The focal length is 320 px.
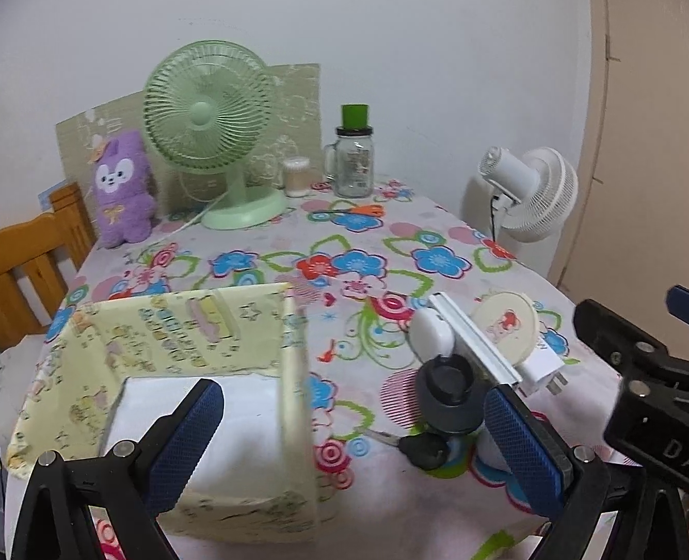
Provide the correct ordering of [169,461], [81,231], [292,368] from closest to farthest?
1. [169,461]
2. [292,368]
3. [81,231]

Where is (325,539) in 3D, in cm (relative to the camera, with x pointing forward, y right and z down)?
(15.4, -1.4, 16.6)

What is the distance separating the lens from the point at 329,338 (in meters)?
0.309

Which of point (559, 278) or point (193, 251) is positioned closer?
point (193, 251)

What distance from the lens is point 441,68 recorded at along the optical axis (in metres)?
0.648

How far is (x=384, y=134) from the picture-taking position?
0.711m

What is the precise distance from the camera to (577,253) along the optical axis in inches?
42.33

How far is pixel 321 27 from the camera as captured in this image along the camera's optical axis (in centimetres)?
51.7

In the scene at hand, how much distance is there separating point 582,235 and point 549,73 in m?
0.662

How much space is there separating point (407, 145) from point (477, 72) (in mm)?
314

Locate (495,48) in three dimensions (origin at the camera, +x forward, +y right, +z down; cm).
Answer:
(64.7, 42.2, -66.3)

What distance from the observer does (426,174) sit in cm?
81.1

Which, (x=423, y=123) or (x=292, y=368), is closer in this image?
(x=292, y=368)

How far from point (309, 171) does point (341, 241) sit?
0.235 m

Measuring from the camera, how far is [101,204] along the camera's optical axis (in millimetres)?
462

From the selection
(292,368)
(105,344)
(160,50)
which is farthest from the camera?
(160,50)

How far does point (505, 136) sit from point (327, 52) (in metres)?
0.599

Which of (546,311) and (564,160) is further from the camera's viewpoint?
(564,160)

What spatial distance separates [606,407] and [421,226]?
0.386m

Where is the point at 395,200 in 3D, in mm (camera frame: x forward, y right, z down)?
(610, 101, -159)

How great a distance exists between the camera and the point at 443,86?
2.236ft

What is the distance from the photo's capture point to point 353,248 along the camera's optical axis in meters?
0.454

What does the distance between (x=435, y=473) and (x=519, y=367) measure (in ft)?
0.395
